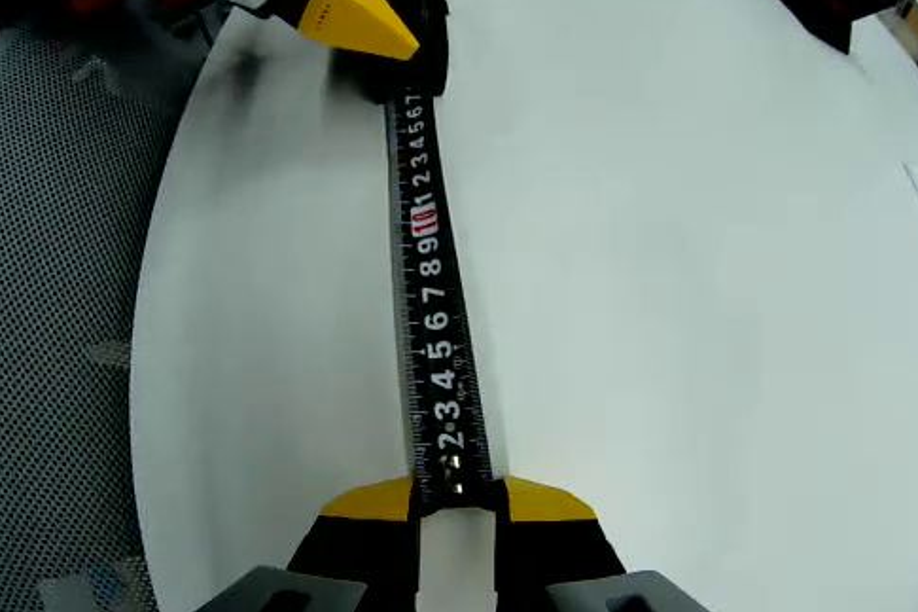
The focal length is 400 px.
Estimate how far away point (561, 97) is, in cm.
18.1
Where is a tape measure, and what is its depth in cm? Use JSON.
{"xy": [451, 468], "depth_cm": 10.8}
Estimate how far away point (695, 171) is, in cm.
16.5
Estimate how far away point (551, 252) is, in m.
0.15
